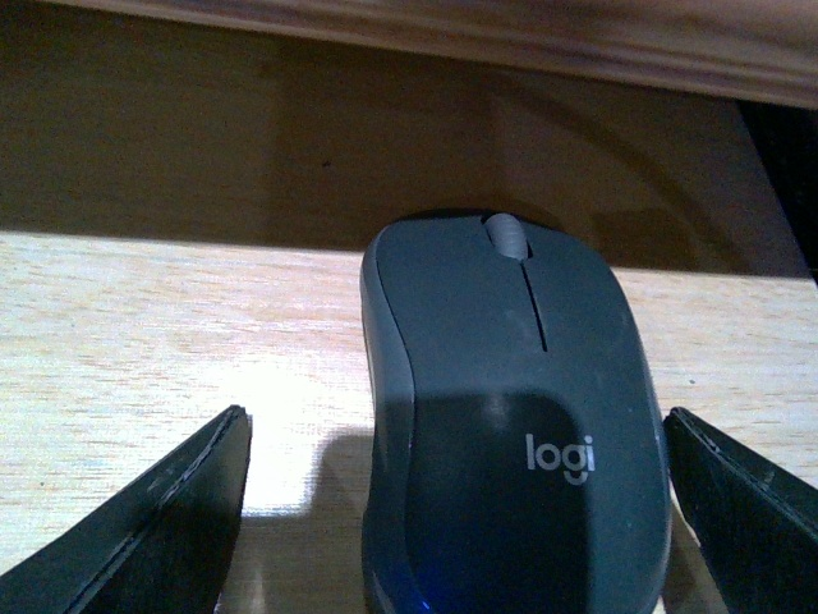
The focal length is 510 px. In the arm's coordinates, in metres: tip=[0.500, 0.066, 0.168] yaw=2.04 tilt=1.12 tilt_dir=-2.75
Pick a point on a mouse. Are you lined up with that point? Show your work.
Mouse: at (520, 491)
Where the gripper would land if lowered straight down: (449, 427)
Offset right in the image ~ 0.009 m
Offset up in the image ~ -0.016 m
Image right, in the arm's axes = (cos(yaw), sin(yaw)) = (cos(2.04), sin(2.04)) = (-0.452, 0.892)
Image up, in the arm's axes = (-sin(yaw), cos(yaw)) = (-0.892, -0.452)
Move = offset right * image right + offset up * image up = 0.009 * (-0.452, 0.892) + (-0.016) * (-0.892, -0.452) = (0.010, 0.015) m
Goal = tip + move = (0.500, 0.066) + (0.010, 0.015) = (0.510, 0.081) m
Distance to move = sqrt(0.010**2 + 0.015**2) = 0.018 m
Lined up (within 0.02 m)? 0.018 < 0.02, so yes
